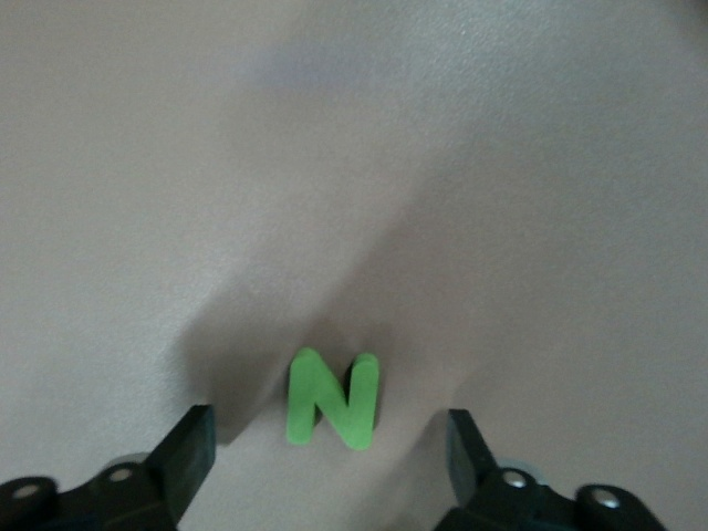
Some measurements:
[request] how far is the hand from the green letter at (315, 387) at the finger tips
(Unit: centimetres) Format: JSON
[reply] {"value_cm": 3.1}
